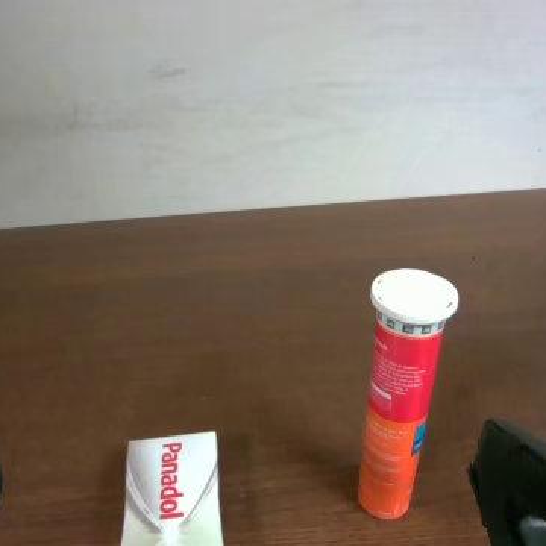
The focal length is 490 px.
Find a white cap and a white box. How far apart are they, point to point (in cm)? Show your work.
White cap: pixel (413, 294), depth ≈ 20.0 cm
White box: pixel (170, 463), depth ≈ 26.2 cm
Difference in the image plane ≈ 14.2 cm
Depth difference = 26.2 - 20.0 = 6.2 cm
Total distance = sqrt(difference in the image plane^2 + depth difference^2) = sqrt(14.2^2 + 6.2^2) = 15.5 cm
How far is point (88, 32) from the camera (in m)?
0.518
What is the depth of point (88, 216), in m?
0.619
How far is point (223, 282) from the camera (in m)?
0.480
